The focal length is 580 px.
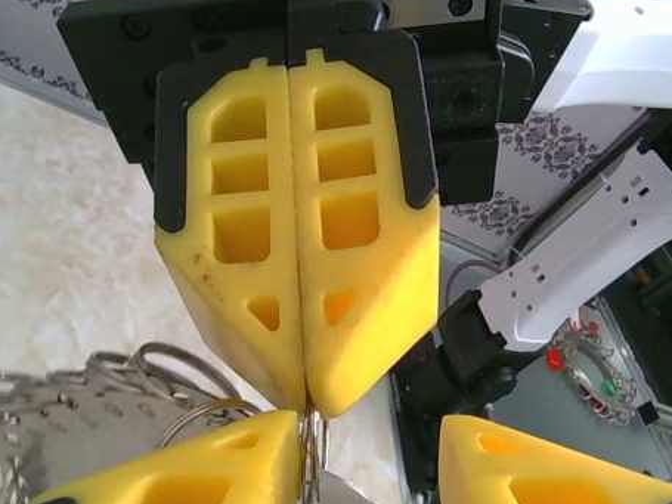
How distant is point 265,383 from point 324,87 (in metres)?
0.056

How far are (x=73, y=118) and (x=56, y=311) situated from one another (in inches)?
9.02

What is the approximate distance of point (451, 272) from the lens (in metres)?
0.817

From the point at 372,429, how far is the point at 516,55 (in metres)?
0.419

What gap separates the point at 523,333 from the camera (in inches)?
19.55

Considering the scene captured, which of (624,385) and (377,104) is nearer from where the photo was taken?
(377,104)

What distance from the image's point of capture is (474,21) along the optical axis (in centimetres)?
14.0

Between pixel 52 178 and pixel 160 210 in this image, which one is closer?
pixel 160 210

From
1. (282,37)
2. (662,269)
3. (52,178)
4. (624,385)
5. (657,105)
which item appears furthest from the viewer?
(662,269)

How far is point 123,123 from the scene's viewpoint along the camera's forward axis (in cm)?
14.6

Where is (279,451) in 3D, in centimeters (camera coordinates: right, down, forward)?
(-0.7, 2.7, 7.9)

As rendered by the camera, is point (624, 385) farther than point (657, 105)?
Yes

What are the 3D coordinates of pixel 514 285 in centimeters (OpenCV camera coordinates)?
(15.7, 3.0, 50.5)

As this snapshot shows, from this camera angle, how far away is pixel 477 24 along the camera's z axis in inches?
5.53

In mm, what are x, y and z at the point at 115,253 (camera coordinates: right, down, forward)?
(-190, 1, 512)

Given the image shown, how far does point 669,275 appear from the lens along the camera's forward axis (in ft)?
11.051

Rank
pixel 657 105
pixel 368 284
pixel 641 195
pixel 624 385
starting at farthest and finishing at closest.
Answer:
pixel 624 385 > pixel 641 195 > pixel 657 105 > pixel 368 284

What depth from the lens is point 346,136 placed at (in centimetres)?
10.6

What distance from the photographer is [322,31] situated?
116 mm

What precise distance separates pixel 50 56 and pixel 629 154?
1.943 feet

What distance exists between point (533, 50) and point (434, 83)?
108 millimetres

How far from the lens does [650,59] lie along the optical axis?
0.881 ft
